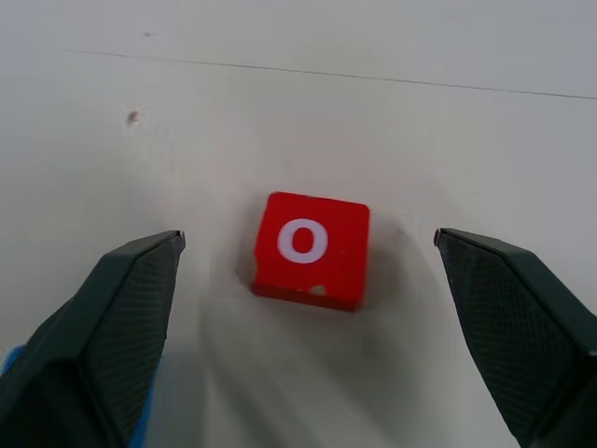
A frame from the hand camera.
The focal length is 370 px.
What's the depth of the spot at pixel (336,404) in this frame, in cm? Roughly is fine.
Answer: around 10 cm
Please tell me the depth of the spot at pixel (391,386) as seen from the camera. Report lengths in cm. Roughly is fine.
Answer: around 10 cm
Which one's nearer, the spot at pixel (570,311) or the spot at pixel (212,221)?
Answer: the spot at pixel (570,311)
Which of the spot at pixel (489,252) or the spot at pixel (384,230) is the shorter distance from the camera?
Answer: the spot at pixel (489,252)
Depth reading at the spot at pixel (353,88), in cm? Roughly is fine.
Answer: around 17 cm
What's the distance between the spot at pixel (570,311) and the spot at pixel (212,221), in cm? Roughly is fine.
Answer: around 10 cm
